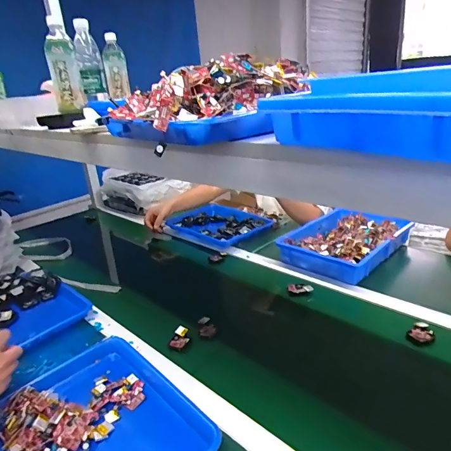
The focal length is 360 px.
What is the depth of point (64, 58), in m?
0.76
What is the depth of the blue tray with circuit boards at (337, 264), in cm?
103.0
